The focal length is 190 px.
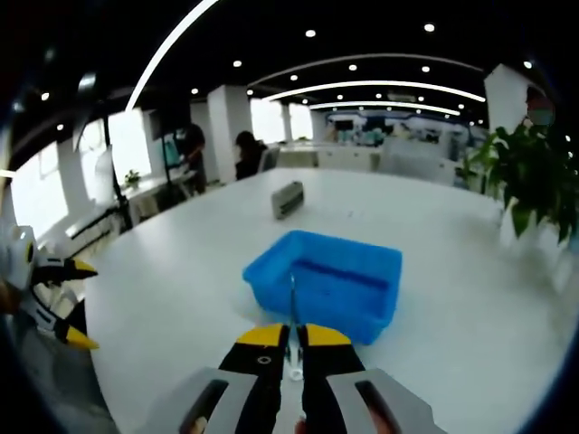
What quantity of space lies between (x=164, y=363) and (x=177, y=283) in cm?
15.7

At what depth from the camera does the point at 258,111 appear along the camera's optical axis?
15.556ft

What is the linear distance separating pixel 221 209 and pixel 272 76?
4.314m

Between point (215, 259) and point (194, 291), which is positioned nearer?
point (194, 291)

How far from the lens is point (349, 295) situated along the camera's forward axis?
9.18 inches

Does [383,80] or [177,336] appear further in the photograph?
[383,80]

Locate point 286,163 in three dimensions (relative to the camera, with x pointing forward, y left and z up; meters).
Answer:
(3.692, 0.113, 1.363)

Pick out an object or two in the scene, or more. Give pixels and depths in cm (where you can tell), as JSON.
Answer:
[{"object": "tweezers", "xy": [291, 302]}, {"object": "container", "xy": [325, 279], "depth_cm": 26.5}]

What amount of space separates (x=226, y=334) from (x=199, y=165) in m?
2.734

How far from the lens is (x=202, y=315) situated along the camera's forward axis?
8.72 inches

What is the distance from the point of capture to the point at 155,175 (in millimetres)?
3588

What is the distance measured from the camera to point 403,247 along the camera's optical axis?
0.314 m

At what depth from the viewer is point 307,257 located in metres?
0.296

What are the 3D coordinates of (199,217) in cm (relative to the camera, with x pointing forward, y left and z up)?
(55.5, 29.0, 4.3)

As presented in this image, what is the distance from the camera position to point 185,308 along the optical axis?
0.231 meters

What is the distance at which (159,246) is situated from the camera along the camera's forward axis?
40.9 centimetres

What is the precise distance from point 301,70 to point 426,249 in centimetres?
479.7

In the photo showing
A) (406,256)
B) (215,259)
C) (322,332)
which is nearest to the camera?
(322,332)
